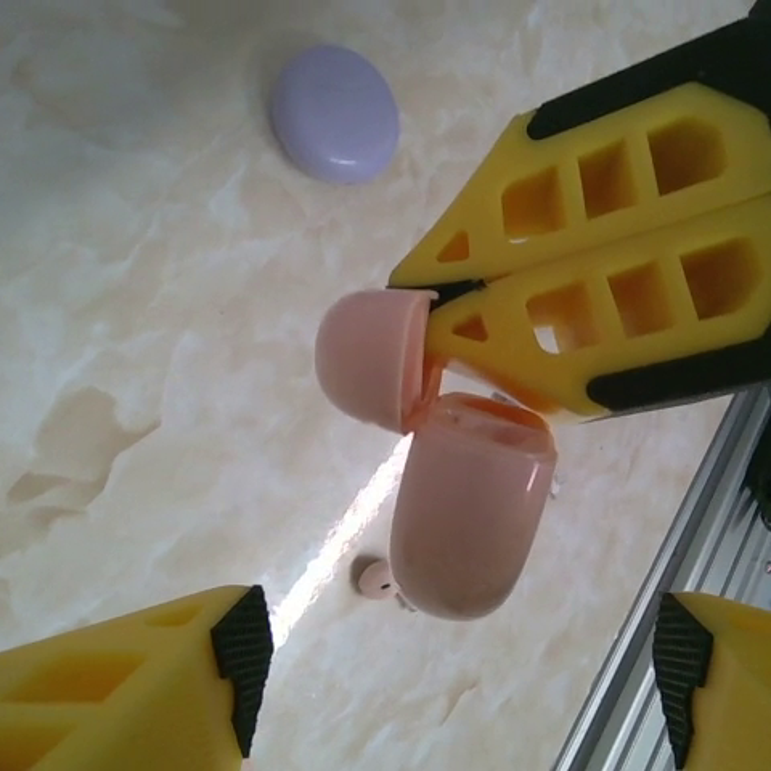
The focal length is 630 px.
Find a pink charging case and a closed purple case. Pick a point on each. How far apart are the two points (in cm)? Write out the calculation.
Pink charging case: pixel (466, 511), depth: about 8.1 cm
Closed purple case: pixel (336, 110), depth: about 22.7 cm
Gap across the image: about 12.5 cm
Depth gap = 22.7 - 8.1 = 14.6 cm
Distance = sqrt(gap across the image^2 + depth gap^2) = sqrt(12.5^2 + 14.6^2) = 19.2 cm
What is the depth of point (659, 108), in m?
0.093
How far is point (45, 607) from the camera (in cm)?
18.8
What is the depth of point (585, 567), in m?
0.342
